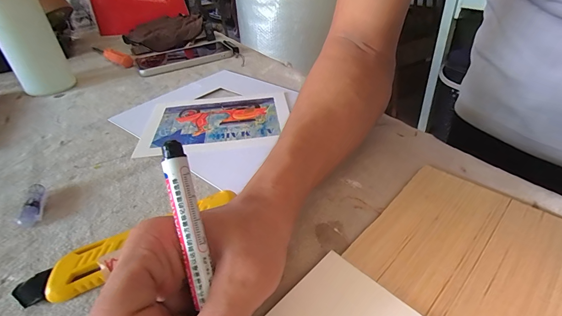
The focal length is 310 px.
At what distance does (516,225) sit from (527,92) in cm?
20.2

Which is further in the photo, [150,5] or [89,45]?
[150,5]

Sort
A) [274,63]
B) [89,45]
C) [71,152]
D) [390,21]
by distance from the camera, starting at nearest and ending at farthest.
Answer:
[390,21], [71,152], [274,63], [89,45]

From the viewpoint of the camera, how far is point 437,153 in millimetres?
288

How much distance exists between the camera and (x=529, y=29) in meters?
0.338

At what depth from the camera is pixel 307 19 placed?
1228 mm

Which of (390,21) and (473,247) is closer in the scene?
(473,247)

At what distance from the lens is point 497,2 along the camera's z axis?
380 millimetres

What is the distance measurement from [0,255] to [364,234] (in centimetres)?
26.0

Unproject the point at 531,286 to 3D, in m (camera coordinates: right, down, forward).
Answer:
(0.143, 0.073, 0.181)

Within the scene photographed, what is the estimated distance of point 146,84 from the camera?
476mm

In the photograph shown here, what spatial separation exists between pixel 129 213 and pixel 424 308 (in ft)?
0.723

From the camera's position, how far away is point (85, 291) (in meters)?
0.198

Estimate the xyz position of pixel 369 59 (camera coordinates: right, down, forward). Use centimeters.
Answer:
(8.1, -9.0, 28.7)

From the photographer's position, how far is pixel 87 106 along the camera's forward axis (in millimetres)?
423

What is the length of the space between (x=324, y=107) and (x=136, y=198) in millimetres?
176

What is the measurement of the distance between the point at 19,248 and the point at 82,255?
6.8cm

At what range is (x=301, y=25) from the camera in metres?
1.244

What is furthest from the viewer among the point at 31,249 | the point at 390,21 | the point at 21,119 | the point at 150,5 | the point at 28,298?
the point at 150,5

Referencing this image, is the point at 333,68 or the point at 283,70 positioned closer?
the point at 333,68

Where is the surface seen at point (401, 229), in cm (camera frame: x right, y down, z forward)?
(8.4, 5.0, 22.1)

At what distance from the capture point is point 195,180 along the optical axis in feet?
0.922

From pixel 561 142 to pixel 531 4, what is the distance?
151 millimetres
